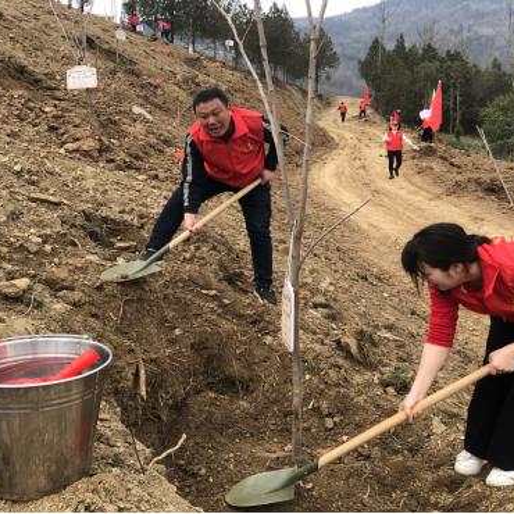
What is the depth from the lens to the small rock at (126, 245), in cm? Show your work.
Opposite edges: (113, 245), (136, 245)
True size across the line of sight ≈ 17.9 cm
Apparent size = 136 - 113 = 23 px
Focal length ≈ 650 px
Distance = focal length × true size / apparent size = 650 × 17.9 / 23 = 505.9 cm
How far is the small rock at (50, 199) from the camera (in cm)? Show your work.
Opposite edges: (26, 196), (68, 203)
True size across the line of sight ≈ 35.2 cm
Apparent size = √((68 - 26)² + (203 - 196)²) = 43 px
Distance = focal length × true size / apparent size = 650 × 35.2 / 43 = 532.1 cm
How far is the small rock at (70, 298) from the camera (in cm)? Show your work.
Opposite edges: (57, 296), (86, 299)
True size across the line of sight ≈ 17.9 cm
Apparent size = √((86 - 57)² + (299 - 296)²) = 29 px
Distance = focal length × true size / apparent size = 650 × 17.9 / 29 = 401.2 cm
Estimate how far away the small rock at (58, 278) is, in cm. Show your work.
Opposite edges: (42, 279), (75, 279)
True size across the line of sight ≈ 20.7 cm
Apparent size = 75 - 42 = 33 px
Distance = focal length × true size / apparent size = 650 × 20.7 / 33 = 407.7 cm
